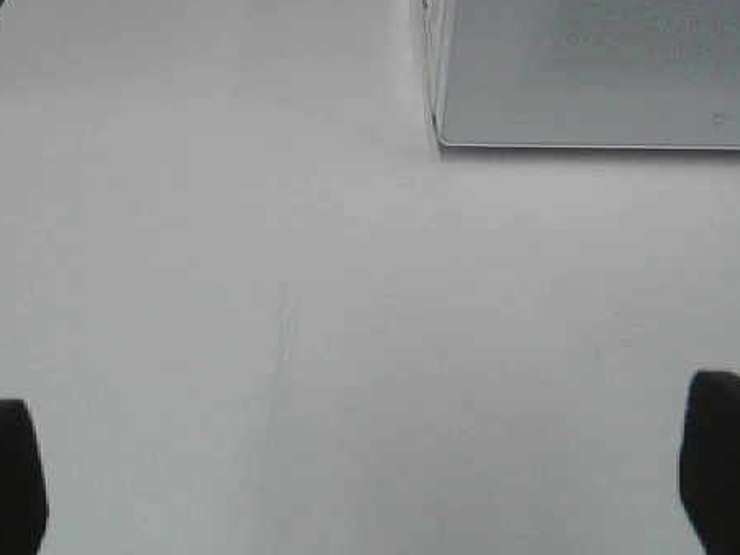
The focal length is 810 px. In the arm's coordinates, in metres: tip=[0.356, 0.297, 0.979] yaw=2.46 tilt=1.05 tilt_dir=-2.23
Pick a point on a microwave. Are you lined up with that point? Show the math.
Microwave: pixel (663, 20)
Going straight down, the gripper lands: below the image
Error right in the image ≈ 0.170 m
Error up in the image ≈ 0.348 m
Image right, in the arm's axes = (cos(yaw), sin(yaw)) = (cos(2.46), sin(2.46)) = (-0.777, 0.630)
Image up, in the arm's axes = (-sin(yaw), cos(yaw)) = (-0.630, -0.777)
Move = error right × image right + error up × image up = 0.170 × (-0.777, 0.630) + 0.348 × (-0.630, -0.777) = (-0.351, -0.163) m
Goal = tip + move = (0.356, 0.297) + (-0.351, -0.163) = (0.005, 0.134) m
Distance to move = √((-0.351)² + (-0.163)²) = 0.387 m
Lined up (within 0.02 m)? 0.387 ≥ 0.02, so no
